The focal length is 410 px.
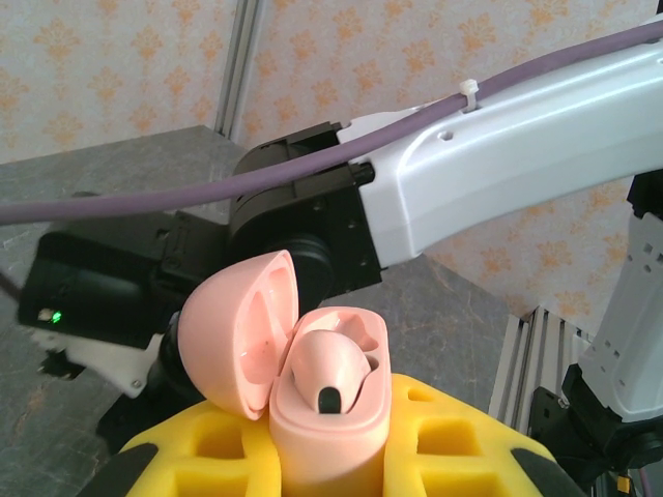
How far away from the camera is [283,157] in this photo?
192 millimetres

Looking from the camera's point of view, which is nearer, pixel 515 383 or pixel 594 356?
pixel 594 356

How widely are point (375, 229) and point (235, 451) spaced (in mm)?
119

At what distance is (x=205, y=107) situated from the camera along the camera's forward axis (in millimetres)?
841

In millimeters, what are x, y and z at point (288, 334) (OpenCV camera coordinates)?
(-8, 18, 88)

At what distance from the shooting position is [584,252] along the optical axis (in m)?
0.66

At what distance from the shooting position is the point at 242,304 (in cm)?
6.6

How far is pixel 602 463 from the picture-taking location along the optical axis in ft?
1.31

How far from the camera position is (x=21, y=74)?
0.52m

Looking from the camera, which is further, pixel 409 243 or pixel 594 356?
pixel 594 356

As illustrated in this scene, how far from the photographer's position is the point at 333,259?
17.9cm

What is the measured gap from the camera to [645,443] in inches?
13.88

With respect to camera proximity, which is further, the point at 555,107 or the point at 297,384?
the point at 555,107

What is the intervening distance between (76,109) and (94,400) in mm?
465

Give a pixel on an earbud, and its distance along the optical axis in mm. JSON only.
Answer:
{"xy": [323, 364], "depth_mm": 66}

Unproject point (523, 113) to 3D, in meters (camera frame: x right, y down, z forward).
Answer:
(0.081, -0.056, 0.167)

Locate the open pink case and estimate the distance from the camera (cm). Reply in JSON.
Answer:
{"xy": [332, 429], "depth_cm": 5.9}

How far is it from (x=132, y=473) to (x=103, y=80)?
71.1cm

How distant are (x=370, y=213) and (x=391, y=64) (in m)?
0.61
